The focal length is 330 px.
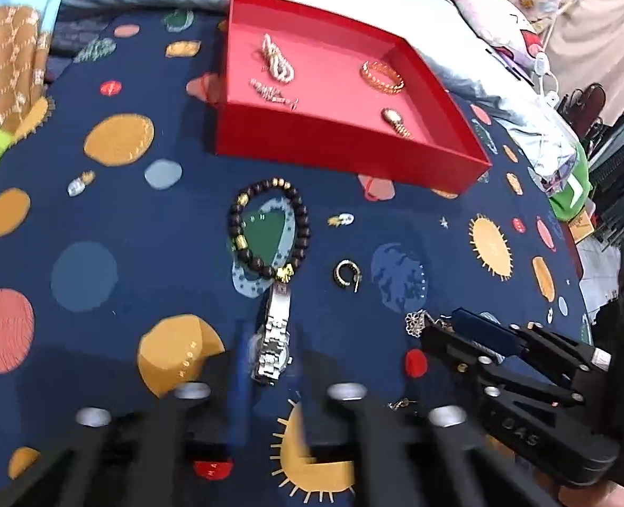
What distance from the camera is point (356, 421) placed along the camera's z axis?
7.0 centimetres

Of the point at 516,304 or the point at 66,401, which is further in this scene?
the point at 516,304

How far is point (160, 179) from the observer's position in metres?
0.189

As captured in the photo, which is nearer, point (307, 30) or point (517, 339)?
point (517, 339)

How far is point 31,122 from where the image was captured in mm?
168

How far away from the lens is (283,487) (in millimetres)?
138

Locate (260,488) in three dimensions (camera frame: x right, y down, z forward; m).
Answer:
(-0.022, 0.120, 0.133)

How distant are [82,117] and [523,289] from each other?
0.432 meters

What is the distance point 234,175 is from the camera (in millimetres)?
212

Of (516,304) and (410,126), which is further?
(410,126)

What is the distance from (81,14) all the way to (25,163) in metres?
0.282

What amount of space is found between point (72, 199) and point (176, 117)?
0.337ft

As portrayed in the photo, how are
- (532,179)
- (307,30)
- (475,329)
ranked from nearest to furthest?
1. (475,329)
2. (307,30)
3. (532,179)

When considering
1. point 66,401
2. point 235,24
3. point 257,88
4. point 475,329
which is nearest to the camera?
point 66,401

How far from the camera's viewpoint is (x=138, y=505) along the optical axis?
0.128 ft

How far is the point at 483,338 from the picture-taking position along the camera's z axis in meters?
0.200

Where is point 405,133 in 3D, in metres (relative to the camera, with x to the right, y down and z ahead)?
(0.100, -0.123, 0.314)

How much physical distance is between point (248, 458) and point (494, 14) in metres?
1.259

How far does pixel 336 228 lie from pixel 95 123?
0.197 meters

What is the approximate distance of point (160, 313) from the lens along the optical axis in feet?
0.508

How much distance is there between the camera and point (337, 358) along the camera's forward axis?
0.602 feet

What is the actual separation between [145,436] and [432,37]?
0.666 metres

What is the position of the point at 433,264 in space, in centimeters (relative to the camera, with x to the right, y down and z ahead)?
(9.7, 0.9, 24.7)
